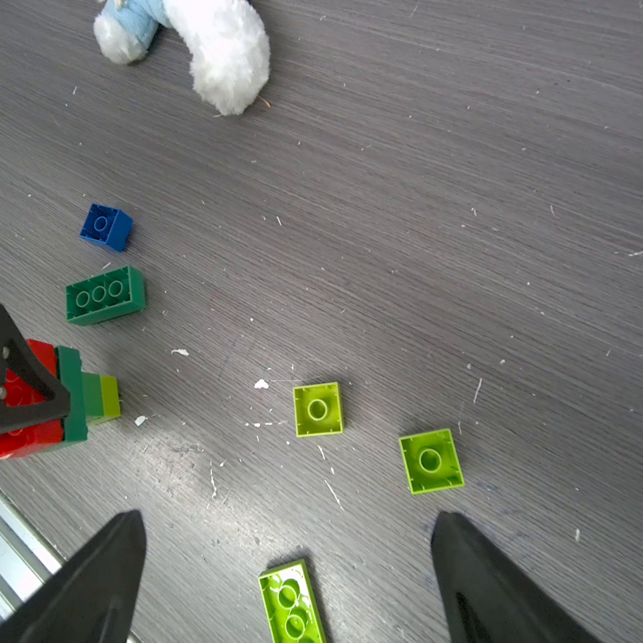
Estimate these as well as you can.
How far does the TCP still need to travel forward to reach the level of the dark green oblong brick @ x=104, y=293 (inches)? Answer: 8.6 in
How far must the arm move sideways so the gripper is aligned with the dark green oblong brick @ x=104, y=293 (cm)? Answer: left: 16.3 cm
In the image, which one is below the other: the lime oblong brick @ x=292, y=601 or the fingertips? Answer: the lime oblong brick @ x=292, y=601
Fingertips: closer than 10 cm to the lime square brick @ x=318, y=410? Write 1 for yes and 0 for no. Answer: 0
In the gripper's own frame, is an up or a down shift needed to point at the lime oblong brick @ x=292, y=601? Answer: down
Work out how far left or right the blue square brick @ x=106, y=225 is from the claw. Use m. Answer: left: 0.170 m
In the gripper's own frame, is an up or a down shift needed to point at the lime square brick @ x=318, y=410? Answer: down
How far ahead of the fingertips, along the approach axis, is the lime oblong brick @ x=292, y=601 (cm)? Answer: 7.4 cm
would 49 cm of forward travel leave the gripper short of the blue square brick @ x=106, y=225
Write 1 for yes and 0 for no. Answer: 0
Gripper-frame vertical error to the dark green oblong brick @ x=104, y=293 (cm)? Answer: down: 2.6 cm
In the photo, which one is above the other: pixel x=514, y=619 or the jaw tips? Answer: the jaw tips
